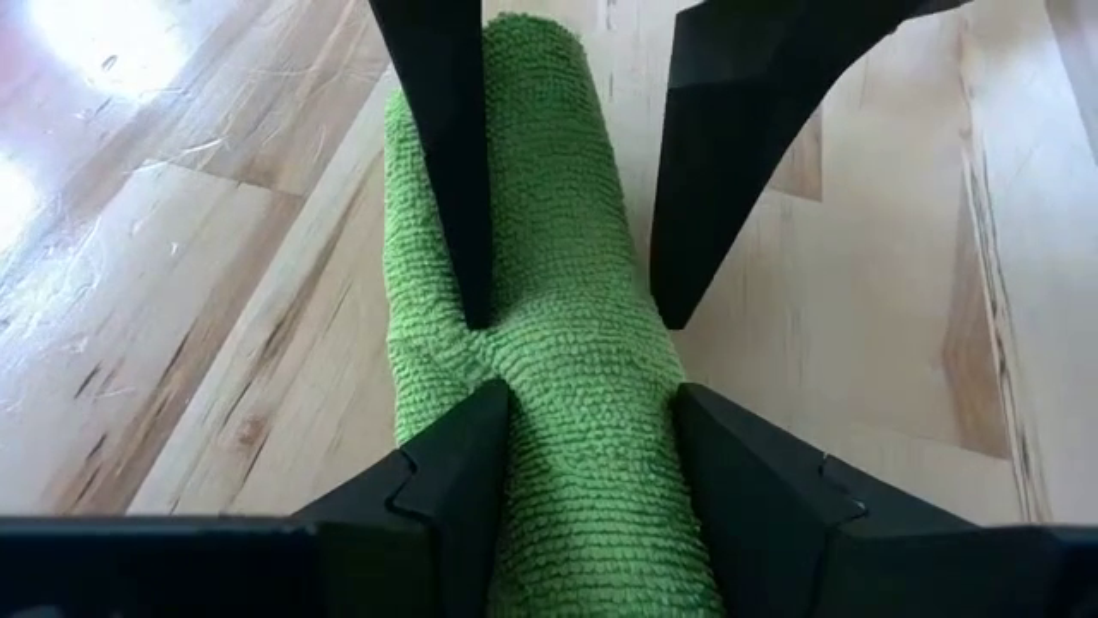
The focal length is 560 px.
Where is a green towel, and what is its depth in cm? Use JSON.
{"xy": [601, 546], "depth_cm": 8.6}
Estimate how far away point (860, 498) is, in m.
0.06
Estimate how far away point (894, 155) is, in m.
0.16
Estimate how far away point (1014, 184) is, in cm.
15.8
